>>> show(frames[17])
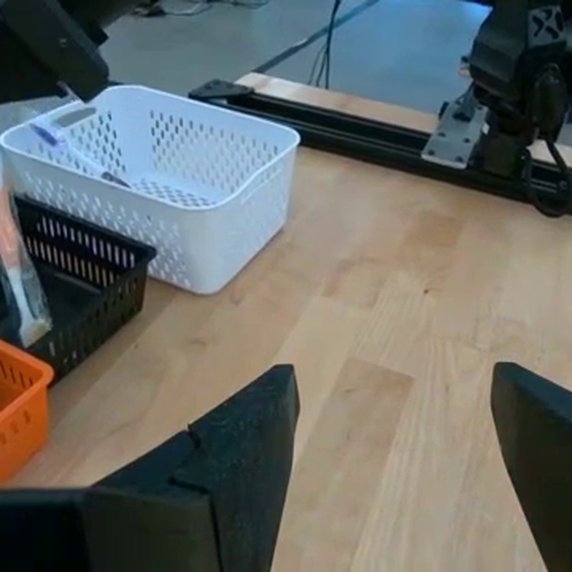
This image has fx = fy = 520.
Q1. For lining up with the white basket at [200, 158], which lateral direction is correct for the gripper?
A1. left

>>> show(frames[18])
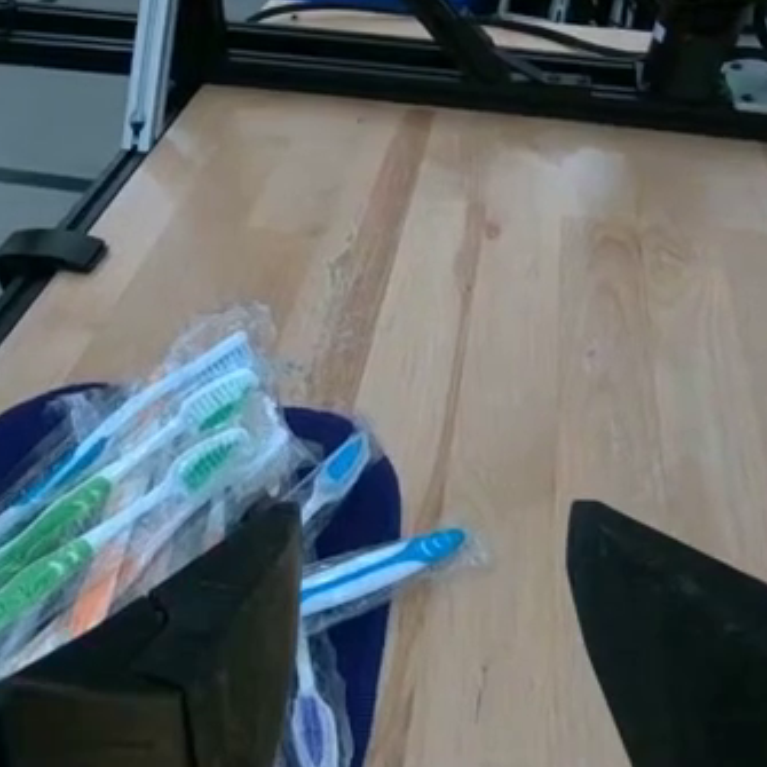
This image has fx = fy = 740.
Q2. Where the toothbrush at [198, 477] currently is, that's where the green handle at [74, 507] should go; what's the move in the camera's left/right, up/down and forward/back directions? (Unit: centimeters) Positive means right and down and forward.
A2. 4.3, -1.0, 0.1

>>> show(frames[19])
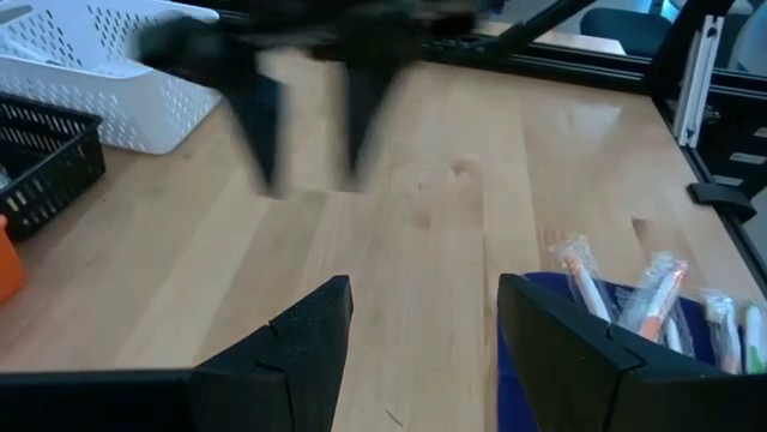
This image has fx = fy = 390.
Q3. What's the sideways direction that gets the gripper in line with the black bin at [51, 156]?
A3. left

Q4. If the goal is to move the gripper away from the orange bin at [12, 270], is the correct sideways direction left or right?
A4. right

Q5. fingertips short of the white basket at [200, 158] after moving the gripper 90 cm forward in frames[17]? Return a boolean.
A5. false

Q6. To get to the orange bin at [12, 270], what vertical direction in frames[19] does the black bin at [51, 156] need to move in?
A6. down

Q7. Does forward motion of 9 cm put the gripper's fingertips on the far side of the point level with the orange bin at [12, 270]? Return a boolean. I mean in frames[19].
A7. false

